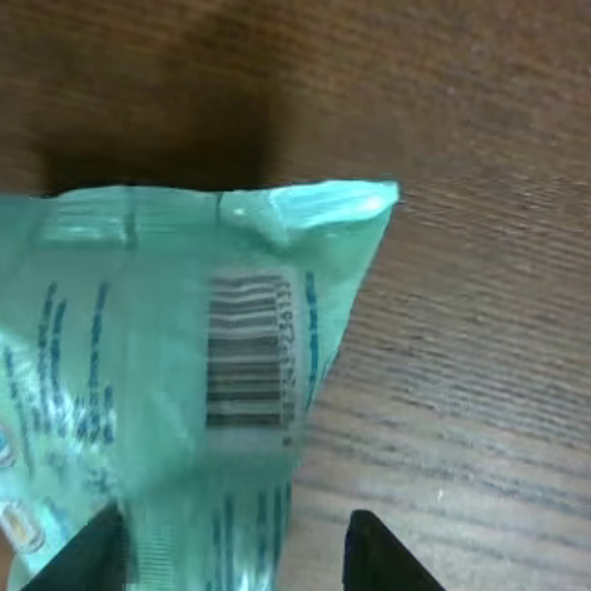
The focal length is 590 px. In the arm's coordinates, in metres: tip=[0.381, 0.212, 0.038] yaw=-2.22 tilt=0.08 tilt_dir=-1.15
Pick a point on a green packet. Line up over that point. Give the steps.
Green packet: at (143, 347)
Going straight down, the gripper lands at: (227, 543)
Offset right in the picture ≈ -0.013 m
Offset up in the picture ≈ 0.033 m
Picture right, in the arm's axes = (cos(yaw), sin(yaw)) = (cos(-2.22), sin(-2.22)) = (-0.605, -0.797)
Picture up, in the arm's axes = (-sin(yaw), cos(yaw)) = (0.797, -0.605)
Move = offset right * picture right + offset up * picture up = -0.013 * (-0.605, -0.797) + 0.033 * (0.797, -0.605) = (0.034, -0.010) m
Target = tip + move = (0.381, 0.212) + (0.034, -0.010) = (0.415, 0.202) m
Length of the move = sqrt(0.034^2 + (-0.010)^2) = 0.035 m
Lined up already (within 0.02 m)? 0.035 >= 0.02, so no
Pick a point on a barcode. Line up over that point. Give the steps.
Barcode: at (248, 356)
Going straight down, the gripper lands at: (227, 543)
Offset right in the picture ≈ 0.003 m
Offset up in the picture ≈ 0.032 m
Picture right, in the arm's axes = (cos(yaw), sin(yaw)) = (cos(-2.22), sin(-2.22)) = (-0.605, -0.797)
Picture up, in the arm's axes = (-sin(yaw), cos(yaw)) = (0.797, -0.605)
Move = offset right * picture right + offset up * picture up = 0.003 * (-0.605, -0.797) + 0.032 * (0.797, -0.605) = (0.024, -0.022) m
Target = tip + move = (0.381, 0.212) + (0.024, -0.022) = (0.405, 0.190) m
Length of the move = sqrt(0.024^2 + (-0.022)^2) = 0.033 m
Lined up already (within 0.02 m)? 0.033 >= 0.02, so no
